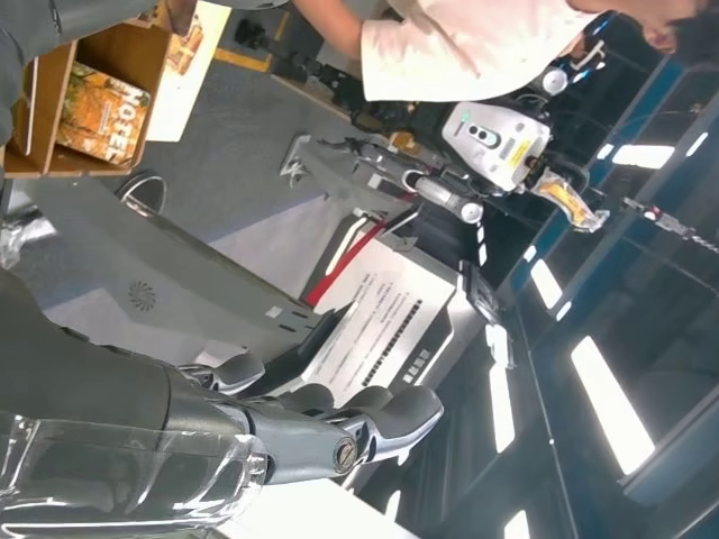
(1) is the camera less than 300 centimetres away from the spot at pixel (452,312)
(Y/N)
Solution: N
(2) So how far away from us is the key card seen at (101,112) in this picture? Round it. Write numbers in words.
Solution: thirty centimetres
(3) Which lies at a shorter distance from the camera: the spot at pixel (425,276) or the spot at pixel (51,201)?
Solution: the spot at pixel (51,201)
(4) How far away does the spot at pixel (100,103) sit from the point where this was shot? Round it. Write numbers in words.
Solution: thirty centimetres
